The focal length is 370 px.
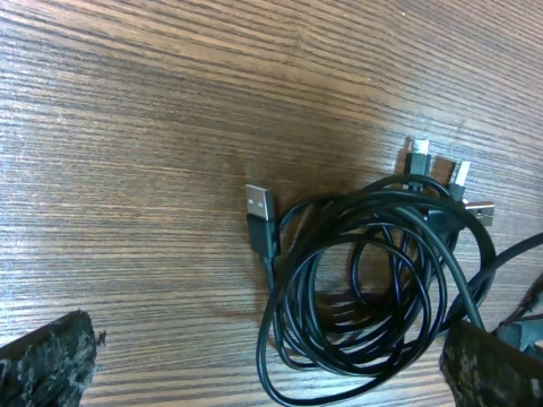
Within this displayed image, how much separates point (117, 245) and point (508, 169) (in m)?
0.217

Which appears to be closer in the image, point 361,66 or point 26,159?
point 26,159

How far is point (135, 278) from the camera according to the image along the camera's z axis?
140 mm

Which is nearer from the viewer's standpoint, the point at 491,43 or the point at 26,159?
the point at 26,159

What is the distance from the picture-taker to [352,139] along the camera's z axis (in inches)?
6.55

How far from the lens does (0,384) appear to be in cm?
6.4

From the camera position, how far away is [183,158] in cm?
13.8

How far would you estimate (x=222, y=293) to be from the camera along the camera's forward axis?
15.7 centimetres

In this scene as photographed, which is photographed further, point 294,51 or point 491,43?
point 491,43

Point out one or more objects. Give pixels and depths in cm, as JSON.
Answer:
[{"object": "coil", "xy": [365, 287], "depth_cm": 18.8}]

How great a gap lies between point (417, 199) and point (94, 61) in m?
0.135

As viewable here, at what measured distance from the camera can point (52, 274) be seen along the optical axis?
0.128m

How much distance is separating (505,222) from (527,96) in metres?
0.076

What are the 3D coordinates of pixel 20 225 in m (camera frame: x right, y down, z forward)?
(-0.083, 0.007, 0.121)

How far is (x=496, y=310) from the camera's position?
24.4 centimetres

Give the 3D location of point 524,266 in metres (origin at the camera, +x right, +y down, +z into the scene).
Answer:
(0.172, 0.043, 0.246)

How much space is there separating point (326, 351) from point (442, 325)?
0.066 m

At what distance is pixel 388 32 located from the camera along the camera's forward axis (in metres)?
0.162
